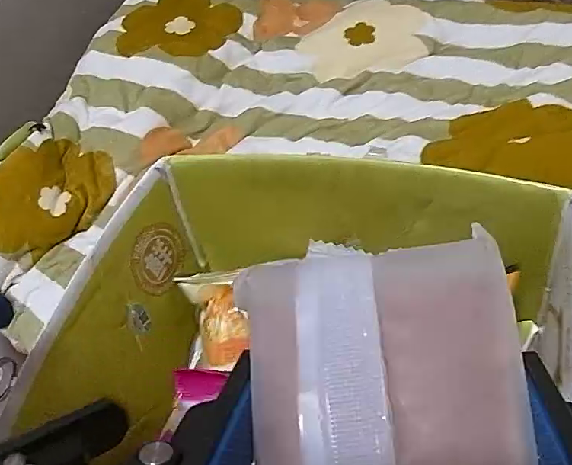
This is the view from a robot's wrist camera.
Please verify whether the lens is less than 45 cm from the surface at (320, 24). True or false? False.
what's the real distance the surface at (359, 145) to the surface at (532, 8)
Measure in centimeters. approx 51.9 cm
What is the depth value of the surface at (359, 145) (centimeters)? It's 67.7 cm away.
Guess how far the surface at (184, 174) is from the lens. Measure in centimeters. 28.7 cm, roughly.
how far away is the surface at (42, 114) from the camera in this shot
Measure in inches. About 38.7 in.
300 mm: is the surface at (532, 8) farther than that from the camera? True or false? True.
